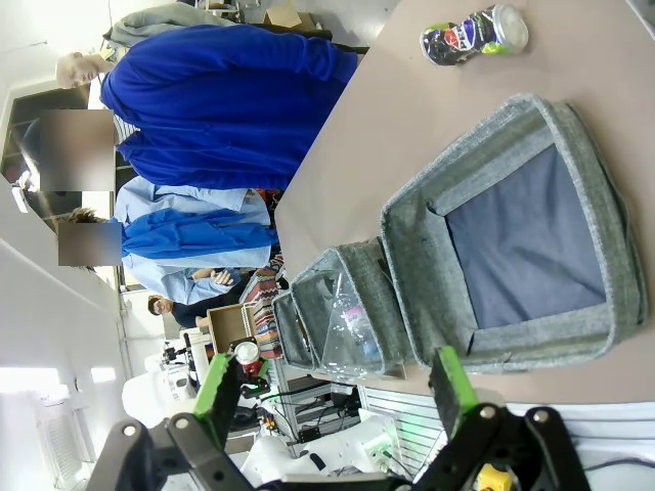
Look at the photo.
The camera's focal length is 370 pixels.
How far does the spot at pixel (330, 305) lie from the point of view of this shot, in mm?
844 millimetres from the camera.
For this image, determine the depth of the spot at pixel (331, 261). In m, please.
It's roughly 0.638 metres from the lens.
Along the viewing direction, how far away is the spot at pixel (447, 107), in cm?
I'd say 44.7 centimetres.
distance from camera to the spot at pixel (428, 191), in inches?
Depth: 17.8 inches.
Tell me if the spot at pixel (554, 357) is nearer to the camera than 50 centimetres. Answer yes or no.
Yes.
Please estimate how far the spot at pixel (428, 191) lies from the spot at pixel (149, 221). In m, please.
~1.116 metres
